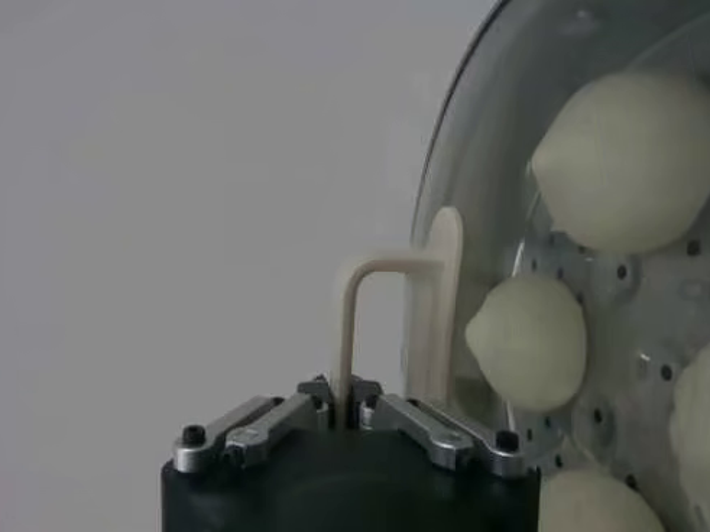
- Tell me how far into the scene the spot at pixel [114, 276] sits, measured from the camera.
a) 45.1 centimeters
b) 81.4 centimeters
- a
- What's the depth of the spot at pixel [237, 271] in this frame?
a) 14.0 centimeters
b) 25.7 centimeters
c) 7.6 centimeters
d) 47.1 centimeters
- d
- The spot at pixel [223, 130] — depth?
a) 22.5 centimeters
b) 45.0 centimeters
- b
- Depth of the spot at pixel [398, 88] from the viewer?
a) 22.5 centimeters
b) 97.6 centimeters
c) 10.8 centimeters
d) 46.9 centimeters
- d
